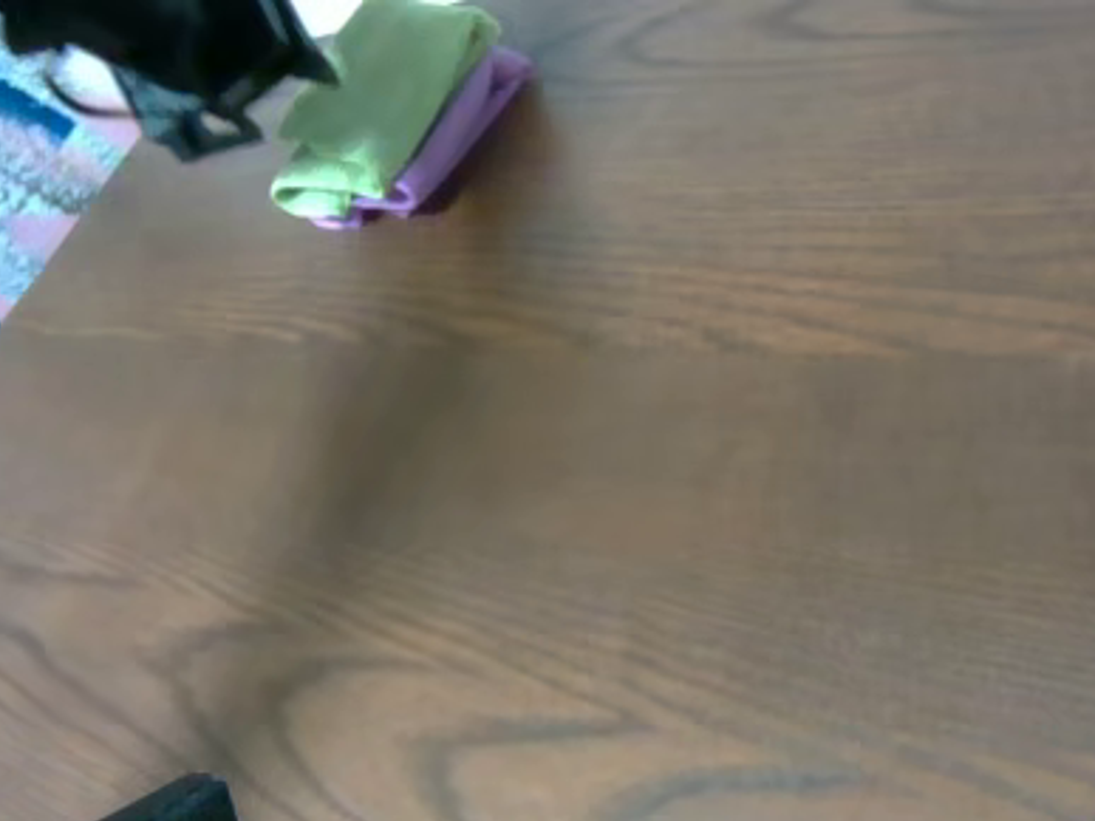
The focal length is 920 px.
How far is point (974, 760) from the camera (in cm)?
30.2
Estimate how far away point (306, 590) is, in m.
0.483
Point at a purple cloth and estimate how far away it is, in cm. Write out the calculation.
Pixel: (499, 75)
Endpoints: (352, 228), (525, 60)
Size in pixels = sqrt((525 - 352)^2 + (228 - 60)^2) = 241 px
True size ≈ 16.9 cm
Depth = focal length * true size / size in pixels = 920 * 16.9 / 241 = 64.5 cm
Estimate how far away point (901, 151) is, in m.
0.452
